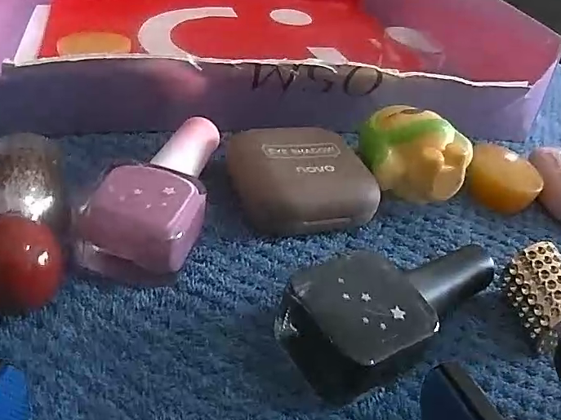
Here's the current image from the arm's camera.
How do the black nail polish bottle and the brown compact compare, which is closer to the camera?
black nail polish bottle

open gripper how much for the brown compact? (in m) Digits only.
0.051

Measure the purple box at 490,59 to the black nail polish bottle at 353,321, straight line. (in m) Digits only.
0.243

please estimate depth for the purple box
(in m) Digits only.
0.273

